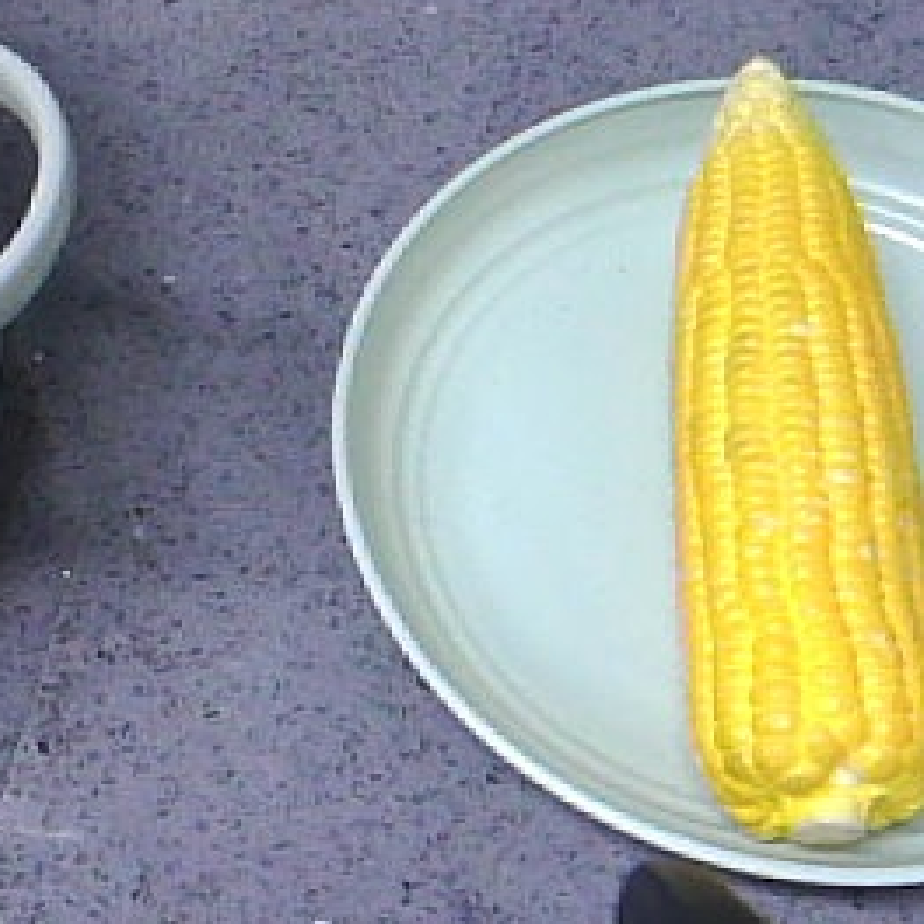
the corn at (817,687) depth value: 32 cm
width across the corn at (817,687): 4 cm
